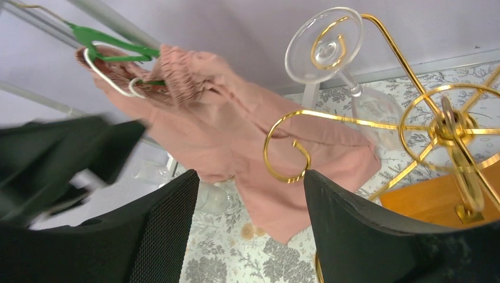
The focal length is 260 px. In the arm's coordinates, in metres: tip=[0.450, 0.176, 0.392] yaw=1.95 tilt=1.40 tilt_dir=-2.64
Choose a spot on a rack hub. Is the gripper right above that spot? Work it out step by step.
Rack hub: at (450, 126)
Going straight down, the gripper lands at: (396, 240)
Offset right in the image: about 0.102 m
Offset up in the image: about 0.023 m
Image right, in the arm's axes = (cos(yaw), sin(yaw)) = (cos(1.95), sin(1.95)) = (-0.370, 0.929)
Image up, in the arm's axes = (-sin(yaw), cos(yaw)) = (-0.929, -0.370)
Move = offset right * image right + offset up * image up = 0.102 * (-0.370, 0.929) + 0.023 * (-0.929, -0.370) = (-0.059, 0.086) m
New position = tip + move = (0.450, 0.176) + (-0.059, 0.086) = (0.391, 0.262) m
Length of the move = sqrt((-0.059)^2 + 0.086^2) = 0.104 m
Lined up (within 0.02 m)? 0.104 >= 0.02, so no
